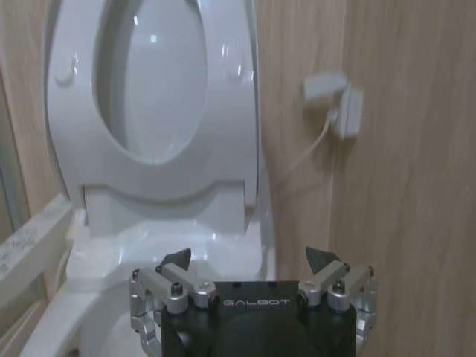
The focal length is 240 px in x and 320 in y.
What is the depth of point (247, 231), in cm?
44.4
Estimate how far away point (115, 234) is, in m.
0.44
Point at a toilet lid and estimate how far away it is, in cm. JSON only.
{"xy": [152, 105], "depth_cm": 42.7}
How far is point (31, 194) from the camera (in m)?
0.73
